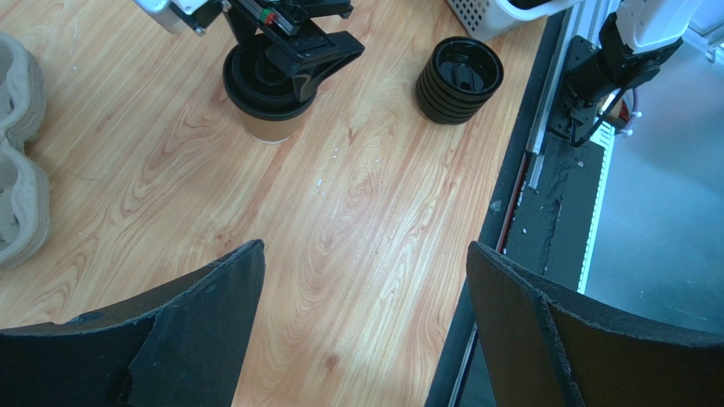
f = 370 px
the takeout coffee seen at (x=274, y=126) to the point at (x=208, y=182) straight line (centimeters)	10.2
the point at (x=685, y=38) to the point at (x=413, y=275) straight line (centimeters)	73.3
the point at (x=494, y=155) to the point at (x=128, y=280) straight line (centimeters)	46.4
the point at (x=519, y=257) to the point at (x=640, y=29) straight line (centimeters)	30.0
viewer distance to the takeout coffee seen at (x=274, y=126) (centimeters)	36.8
